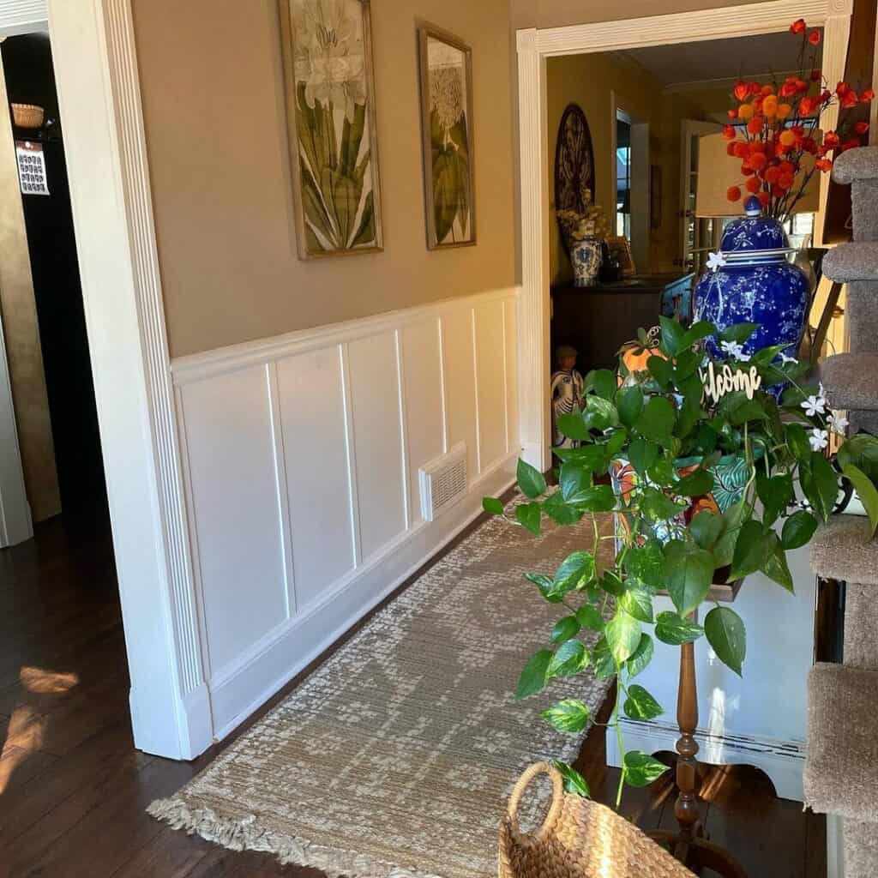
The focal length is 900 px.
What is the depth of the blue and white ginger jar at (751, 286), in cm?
194.8
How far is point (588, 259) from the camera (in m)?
5.078
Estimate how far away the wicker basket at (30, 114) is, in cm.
412.1
